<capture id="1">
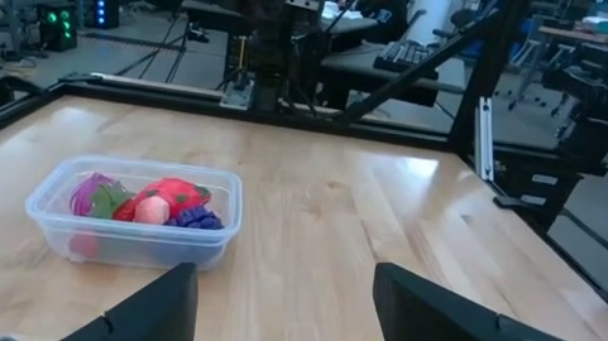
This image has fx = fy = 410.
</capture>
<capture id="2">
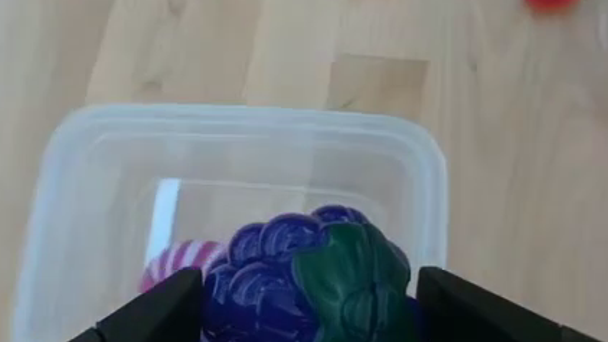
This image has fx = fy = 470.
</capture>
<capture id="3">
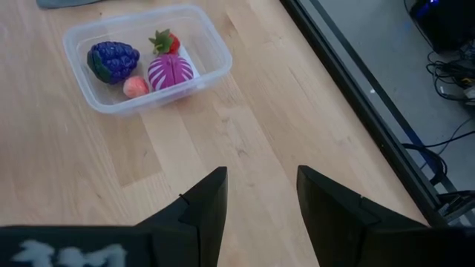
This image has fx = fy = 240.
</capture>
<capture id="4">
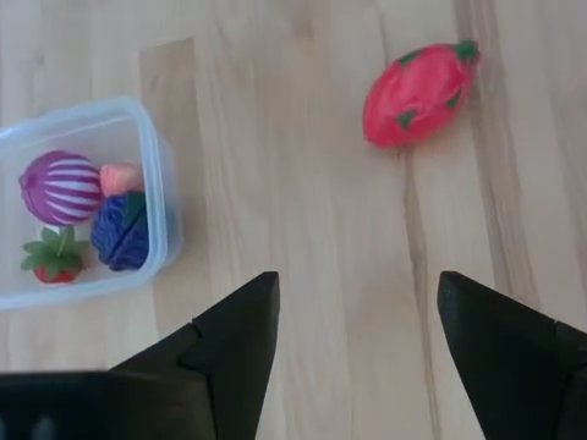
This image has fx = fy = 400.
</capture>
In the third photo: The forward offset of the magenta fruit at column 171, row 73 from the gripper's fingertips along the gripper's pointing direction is 202 millimeters.
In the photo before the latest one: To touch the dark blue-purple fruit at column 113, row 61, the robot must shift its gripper 156 millimeters left, 39 millimeters up and 193 millimeters forward.
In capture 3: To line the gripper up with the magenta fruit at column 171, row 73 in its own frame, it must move 24 millimeters up.
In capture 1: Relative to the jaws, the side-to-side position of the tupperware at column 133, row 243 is 106 millimeters left.
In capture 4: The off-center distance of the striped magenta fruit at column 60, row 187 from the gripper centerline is 193 millimeters left.
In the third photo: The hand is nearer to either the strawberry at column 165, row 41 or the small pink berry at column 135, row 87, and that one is the small pink berry.
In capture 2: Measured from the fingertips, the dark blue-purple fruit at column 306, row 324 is 20 millimeters away.
